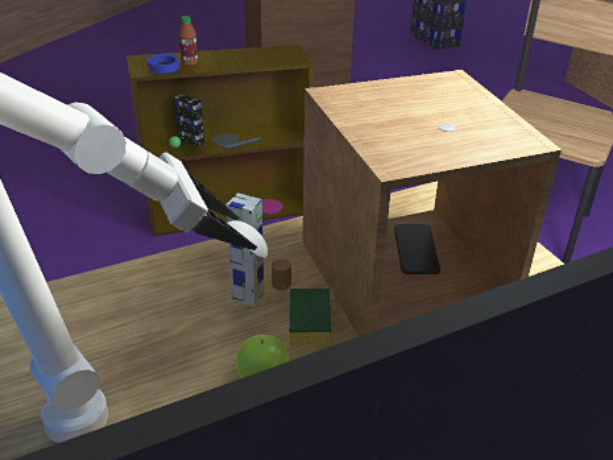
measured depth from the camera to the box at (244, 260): 121 cm
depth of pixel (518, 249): 122 cm
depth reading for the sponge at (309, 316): 120 cm
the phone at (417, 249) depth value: 137 cm
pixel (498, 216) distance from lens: 126 cm
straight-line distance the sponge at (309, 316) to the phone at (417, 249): 29 cm
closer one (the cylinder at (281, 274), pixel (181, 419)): pixel (181, 419)
